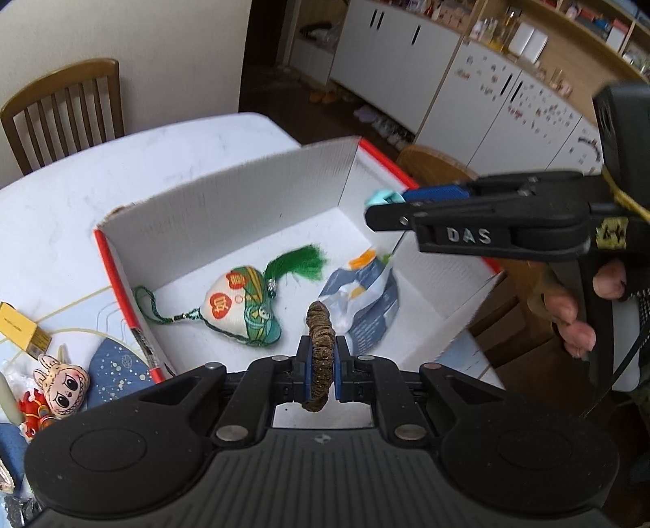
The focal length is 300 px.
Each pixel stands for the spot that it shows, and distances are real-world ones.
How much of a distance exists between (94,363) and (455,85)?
1.986 metres

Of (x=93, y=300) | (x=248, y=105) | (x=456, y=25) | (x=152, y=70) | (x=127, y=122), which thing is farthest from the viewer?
(x=248, y=105)

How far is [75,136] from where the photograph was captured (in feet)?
2.390

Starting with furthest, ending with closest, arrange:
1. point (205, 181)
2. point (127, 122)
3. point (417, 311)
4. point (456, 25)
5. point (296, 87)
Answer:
point (296, 87) → point (456, 25) → point (127, 122) → point (417, 311) → point (205, 181)

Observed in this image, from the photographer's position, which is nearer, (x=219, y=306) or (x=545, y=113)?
(x=219, y=306)

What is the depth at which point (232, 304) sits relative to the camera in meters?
0.243

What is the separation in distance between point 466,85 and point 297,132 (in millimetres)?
1133

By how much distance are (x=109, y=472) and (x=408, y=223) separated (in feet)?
0.550

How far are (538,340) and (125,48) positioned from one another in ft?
4.493

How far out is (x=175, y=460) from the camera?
0.154 ft

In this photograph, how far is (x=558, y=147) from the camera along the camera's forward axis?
1.123 m

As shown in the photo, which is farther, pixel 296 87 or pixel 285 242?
pixel 296 87

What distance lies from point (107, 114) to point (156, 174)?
0.769m

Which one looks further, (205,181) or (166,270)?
(166,270)

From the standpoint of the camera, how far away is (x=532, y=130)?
1.205 meters

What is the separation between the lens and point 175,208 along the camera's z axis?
22.4 cm

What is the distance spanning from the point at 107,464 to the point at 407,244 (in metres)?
0.329

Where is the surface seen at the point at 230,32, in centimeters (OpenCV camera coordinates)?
(-35.1, -91.9, 87.0)

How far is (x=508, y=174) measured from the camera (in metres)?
0.181

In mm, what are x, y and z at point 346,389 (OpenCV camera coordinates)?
(8, 40, 98)

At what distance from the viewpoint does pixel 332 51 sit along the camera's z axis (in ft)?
6.695

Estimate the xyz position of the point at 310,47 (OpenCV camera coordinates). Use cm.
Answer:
(-10.5, -199.4, 219.4)

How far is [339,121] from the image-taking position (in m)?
2.113
